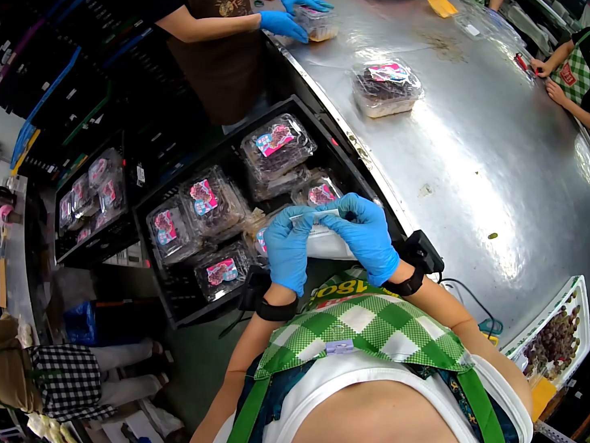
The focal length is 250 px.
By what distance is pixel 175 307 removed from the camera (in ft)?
1.96

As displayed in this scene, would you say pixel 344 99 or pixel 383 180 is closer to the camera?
pixel 383 180

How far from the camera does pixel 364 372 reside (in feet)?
0.62

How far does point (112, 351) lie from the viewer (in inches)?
38.91

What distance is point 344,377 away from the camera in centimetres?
19.0

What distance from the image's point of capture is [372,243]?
294 mm

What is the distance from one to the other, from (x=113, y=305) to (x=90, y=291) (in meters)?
0.47

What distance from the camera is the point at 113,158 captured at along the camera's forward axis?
776mm

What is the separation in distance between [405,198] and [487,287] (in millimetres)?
302

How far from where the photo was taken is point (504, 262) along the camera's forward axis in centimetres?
45.1

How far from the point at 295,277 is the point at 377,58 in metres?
0.72

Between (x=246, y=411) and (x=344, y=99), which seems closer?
(x=246, y=411)

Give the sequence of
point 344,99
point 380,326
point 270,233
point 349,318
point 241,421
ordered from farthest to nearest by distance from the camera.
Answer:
1. point 344,99
2. point 270,233
3. point 349,318
4. point 380,326
5. point 241,421

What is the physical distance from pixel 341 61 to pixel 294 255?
0.67m

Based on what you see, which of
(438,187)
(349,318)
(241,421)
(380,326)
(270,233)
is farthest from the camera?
(438,187)

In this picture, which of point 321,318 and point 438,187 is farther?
point 438,187

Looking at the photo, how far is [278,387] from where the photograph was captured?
19.4cm

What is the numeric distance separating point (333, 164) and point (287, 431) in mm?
647

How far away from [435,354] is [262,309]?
225 millimetres

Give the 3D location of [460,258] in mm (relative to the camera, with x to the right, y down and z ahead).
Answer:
(381, 82, 477)

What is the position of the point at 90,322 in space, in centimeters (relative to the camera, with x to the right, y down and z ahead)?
(-103.6, 50.7, 86.7)

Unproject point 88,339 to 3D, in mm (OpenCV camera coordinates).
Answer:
(-1074, 605, 851)

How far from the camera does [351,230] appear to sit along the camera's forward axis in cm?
29.9
